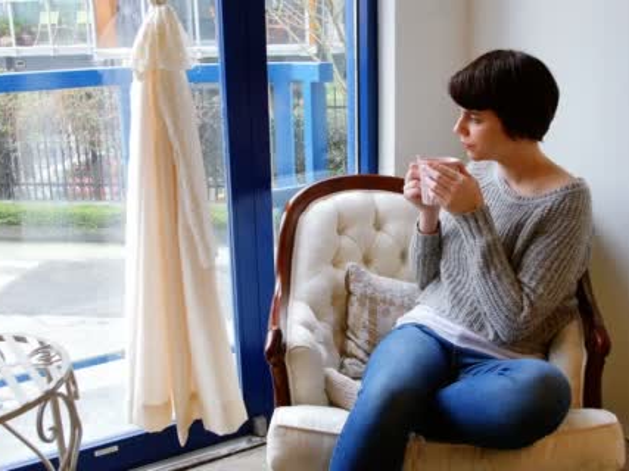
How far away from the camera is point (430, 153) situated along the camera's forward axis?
2312mm

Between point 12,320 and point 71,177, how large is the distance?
41 cm

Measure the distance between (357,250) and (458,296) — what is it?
1.27 feet

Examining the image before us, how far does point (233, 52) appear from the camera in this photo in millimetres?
1998

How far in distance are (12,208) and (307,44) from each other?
36.6 inches

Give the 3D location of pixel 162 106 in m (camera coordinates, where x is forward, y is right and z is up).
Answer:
(1.78, -0.36, 0.30)

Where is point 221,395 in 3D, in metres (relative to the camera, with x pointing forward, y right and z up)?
(1.99, -0.25, -0.42)

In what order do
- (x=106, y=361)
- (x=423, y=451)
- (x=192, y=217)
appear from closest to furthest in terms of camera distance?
(x=423, y=451) < (x=192, y=217) < (x=106, y=361)

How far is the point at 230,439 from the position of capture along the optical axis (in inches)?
89.5

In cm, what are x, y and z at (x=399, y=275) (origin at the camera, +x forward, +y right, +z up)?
(197, 23, -11)

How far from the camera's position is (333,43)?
224 cm

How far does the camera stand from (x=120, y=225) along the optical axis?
209 centimetres

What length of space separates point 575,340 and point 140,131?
111cm

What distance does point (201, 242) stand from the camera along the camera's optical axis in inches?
73.2

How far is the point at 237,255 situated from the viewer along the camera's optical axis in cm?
214

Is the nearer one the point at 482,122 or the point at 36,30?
the point at 482,122

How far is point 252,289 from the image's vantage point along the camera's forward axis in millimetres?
2189

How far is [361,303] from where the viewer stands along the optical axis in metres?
1.83

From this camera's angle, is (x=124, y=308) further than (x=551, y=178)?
Yes

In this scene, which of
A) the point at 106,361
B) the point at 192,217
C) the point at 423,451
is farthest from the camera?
the point at 106,361

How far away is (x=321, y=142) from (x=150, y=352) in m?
0.82

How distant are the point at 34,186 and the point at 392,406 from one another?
113 cm
